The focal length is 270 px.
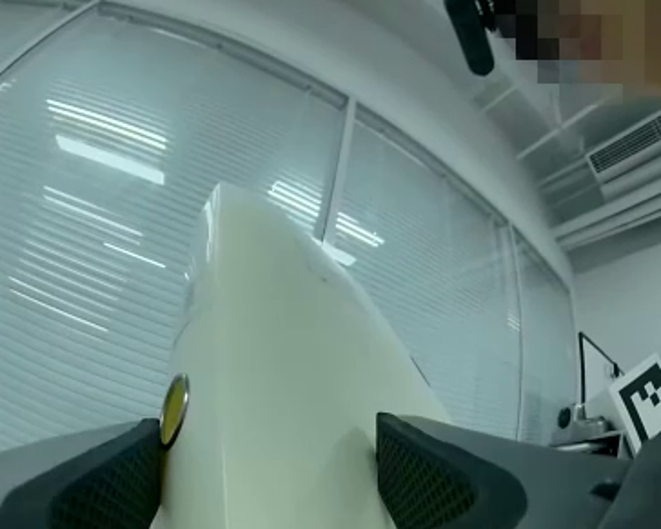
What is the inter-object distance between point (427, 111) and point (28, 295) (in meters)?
1.795

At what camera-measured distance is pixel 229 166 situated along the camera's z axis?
2.220 feet

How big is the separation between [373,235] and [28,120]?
1034mm

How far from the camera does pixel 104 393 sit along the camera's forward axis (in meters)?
0.359

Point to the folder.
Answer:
(273, 419)

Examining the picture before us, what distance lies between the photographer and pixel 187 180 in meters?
0.596

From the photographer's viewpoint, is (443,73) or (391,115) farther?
(443,73)

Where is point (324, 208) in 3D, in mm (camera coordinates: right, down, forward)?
(-16, -164, 802)

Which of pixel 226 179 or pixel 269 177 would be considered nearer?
pixel 226 179

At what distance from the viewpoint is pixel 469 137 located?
1.633 metres

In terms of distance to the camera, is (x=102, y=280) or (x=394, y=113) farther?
(x=394, y=113)

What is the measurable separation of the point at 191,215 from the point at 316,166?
43.6 cm

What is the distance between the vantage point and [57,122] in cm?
43.5

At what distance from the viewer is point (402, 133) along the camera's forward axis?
1.171 meters

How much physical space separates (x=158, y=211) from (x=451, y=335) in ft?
3.189

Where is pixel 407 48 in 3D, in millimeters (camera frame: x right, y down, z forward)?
(614, -1515, 1725)

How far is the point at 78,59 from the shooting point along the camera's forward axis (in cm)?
50.8

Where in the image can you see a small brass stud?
(173, 404)

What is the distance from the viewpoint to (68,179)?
0.425m
